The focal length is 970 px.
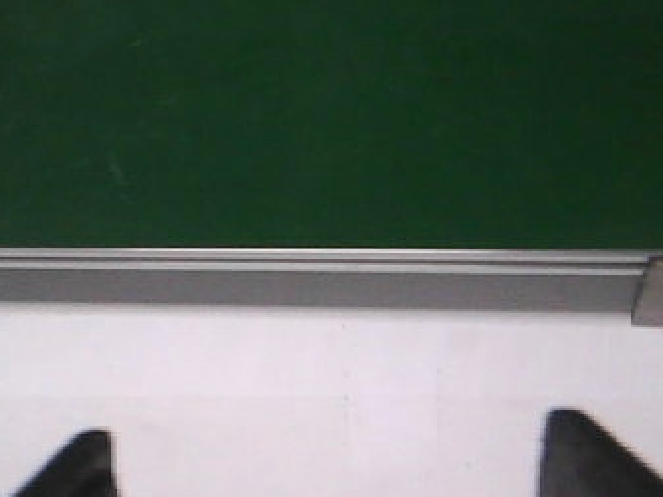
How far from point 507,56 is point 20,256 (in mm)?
157

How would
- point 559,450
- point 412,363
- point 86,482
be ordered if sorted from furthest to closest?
point 412,363
point 86,482
point 559,450

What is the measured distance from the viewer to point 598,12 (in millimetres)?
278

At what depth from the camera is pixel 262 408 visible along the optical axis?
334mm

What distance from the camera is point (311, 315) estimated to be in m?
0.342

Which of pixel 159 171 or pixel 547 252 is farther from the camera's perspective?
pixel 159 171

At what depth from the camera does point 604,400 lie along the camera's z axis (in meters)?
0.316

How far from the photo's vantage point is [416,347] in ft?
1.088

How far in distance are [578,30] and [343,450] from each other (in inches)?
6.06

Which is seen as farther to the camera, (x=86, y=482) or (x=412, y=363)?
(x=412, y=363)

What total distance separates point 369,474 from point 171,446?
0.069 m

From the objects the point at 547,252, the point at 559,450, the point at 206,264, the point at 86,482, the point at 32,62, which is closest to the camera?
the point at 559,450

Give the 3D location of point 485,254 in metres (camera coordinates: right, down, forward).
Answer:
(0.042, 0.002, 0.265)

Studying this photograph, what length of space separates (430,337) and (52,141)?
0.140m

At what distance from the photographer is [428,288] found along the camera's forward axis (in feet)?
1.077

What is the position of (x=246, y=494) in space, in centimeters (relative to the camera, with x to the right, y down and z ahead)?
(-2.8, 8.2, 32.7)

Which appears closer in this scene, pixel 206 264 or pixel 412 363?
pixel 206 264

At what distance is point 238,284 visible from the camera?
1.102 ft

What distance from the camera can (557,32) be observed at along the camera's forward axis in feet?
0.915

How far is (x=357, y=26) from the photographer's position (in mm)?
291

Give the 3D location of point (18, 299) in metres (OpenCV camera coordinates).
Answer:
(-0.116, 0.019, 0.362)

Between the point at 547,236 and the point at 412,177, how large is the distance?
1.62 inches

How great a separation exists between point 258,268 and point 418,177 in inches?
2.11
